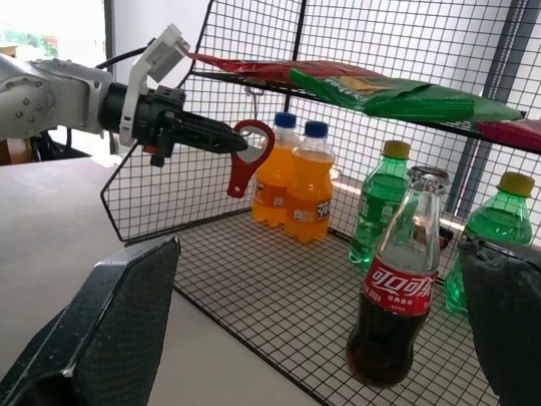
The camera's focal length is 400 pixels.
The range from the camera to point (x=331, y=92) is 307 mm.
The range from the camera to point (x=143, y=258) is 81 mm.
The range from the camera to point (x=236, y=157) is 413 mm.
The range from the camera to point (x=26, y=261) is 410 mm.
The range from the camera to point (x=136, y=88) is 366 mm.
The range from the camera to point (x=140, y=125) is 373 mm.
